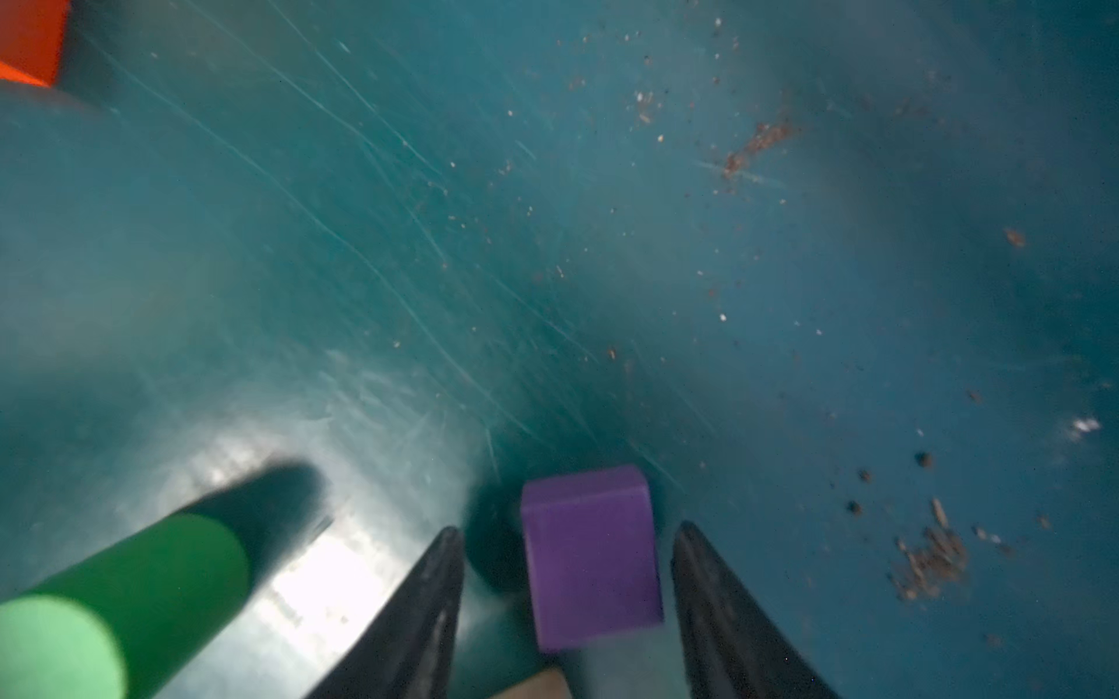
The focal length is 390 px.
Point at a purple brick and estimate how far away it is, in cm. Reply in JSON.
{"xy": [584, 513], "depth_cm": 8.5}
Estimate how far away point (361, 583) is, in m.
0.098
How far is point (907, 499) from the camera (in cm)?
10.6
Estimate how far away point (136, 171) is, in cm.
9.7
